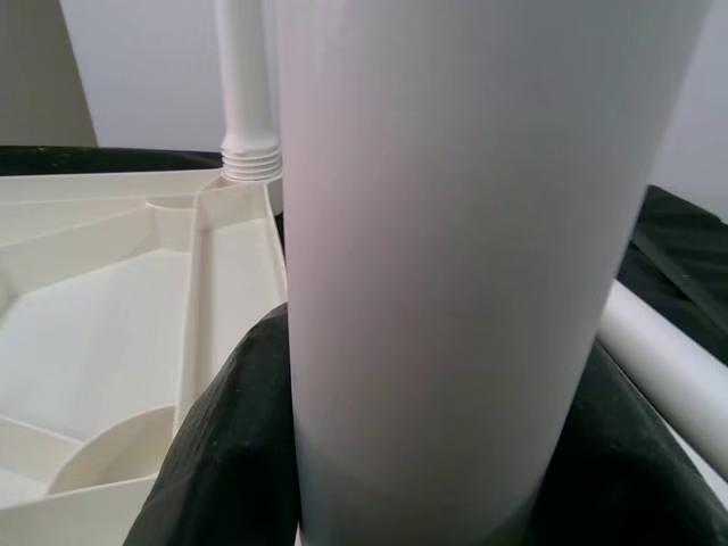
Between the spot at pixel (243,102) and the spot at pixel (440,501), which is further from where the shot was taken? Use a full sentence.
Of the pair the spot at pixel (440,501) and the spot at pixel (243,102), the one farther out is the spot at pixel (243,102).
Is the spot at pixel (290,408) nearer the camera than the spot at pixel (250,160) is? Yes or no?
Yes
How far is the spot at pixel (259,160) located from the spot at pixel (290,408)? Use a full sentence.
The 3D distance between the spot at pixel (259,160) and the spot at pixel (290,408) comes to 0.31 m.
Work out how far the spot at pixel (259,160) is from the camera's viewpoint. Tell me briefly.
The spot at pixel (259,160) sits 0.35 m from the camera.
I want to know how far the spot at pixel (226,31) is from the camera. Use a full sentence.
Seen from the camera, the spot at pixel (226,31) lies at a depth of 0.32 m.
Find the depth of the spot at pixel (242,63). Use a full sentence.
The spot at pixel (242,63) has a depth from the camera of 0.33 m.
Between the spot at pixel (226,31) and the spot at pixel (243,102), what's the distance? Use a full sentence.
Between the spot at pixel (226,31) and the spot at pixel (243,102), the distance is 0.05 m.
